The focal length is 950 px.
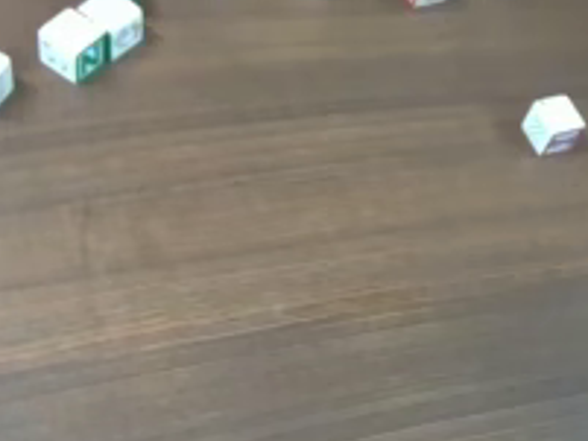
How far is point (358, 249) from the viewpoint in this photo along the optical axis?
0.61 metres

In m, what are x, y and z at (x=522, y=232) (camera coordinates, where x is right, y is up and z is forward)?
(0.157, -0.008, 0.635)

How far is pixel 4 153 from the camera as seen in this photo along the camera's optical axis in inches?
24.03

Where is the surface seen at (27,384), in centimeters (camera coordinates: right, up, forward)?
(-14.1, -8.9, 53.3)

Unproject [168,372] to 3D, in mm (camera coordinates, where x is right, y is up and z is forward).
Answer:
(-69, -86, 547)

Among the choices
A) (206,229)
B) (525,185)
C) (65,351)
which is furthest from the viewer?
(525,185)

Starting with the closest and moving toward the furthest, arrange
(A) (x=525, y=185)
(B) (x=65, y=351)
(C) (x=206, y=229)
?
1. (B) (x=65, y=351)
2. (C) (x=206, y=229)
3. (A) (x=525, y=185)

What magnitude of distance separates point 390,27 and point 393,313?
0.24 meters

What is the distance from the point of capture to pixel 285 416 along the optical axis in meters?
0.54

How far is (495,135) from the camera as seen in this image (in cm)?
67.9

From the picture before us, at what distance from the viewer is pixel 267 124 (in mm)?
652

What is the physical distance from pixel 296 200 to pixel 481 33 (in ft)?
0.74

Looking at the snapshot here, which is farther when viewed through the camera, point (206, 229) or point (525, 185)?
point (525, 185)

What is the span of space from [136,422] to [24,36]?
0.28 m

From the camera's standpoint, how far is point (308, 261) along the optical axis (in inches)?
23.60

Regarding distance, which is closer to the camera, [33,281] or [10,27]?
[33,281]

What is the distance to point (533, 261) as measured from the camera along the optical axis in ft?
2.05

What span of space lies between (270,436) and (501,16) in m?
0.40

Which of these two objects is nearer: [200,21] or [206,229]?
[206,229]

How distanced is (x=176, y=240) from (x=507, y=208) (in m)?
0.22

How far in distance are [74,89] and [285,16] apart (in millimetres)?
163

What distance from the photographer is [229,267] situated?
58.9cm

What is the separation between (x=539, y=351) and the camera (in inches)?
23.13
